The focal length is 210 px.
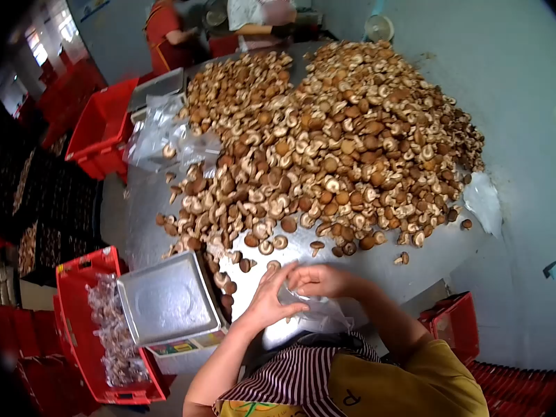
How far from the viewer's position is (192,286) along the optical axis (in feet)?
1.824

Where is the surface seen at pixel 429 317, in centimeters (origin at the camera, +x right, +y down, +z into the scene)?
(104.7, 77.2, 106.8)

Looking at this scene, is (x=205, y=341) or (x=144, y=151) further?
(x=144, y=151)

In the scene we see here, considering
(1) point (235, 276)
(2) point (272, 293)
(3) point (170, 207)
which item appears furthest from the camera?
(3) point (170, 207)

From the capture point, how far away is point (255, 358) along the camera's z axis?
0.557 metres

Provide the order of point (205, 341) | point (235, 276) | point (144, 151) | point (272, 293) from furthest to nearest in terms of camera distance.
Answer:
point (144, 151), point (235, 276), point (205, 341), point (272, 293)

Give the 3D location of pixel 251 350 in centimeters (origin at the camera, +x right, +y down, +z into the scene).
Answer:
(-9.0, 44.6, 56.3)

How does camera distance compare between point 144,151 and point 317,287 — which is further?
point 144,151

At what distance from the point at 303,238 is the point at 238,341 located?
0.422m

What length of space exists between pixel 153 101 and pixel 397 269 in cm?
129.3

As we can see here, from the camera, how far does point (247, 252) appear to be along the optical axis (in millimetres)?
689

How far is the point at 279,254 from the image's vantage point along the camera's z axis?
67.9 cm

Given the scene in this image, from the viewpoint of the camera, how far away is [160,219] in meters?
0.707

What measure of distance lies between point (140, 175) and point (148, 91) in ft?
1.711

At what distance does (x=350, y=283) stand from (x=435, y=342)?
0.668ft

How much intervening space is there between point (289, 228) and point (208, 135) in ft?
1.648

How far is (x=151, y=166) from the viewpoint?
0.810 meters

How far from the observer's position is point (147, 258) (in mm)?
683

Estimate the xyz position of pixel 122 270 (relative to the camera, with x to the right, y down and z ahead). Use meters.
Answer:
(-0.613, 0.238, 0.651)

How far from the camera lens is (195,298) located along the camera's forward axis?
0.543 metres

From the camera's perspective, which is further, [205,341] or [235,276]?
[235,276]

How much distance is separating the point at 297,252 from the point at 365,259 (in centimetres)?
24.1

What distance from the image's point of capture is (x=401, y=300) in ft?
1.957
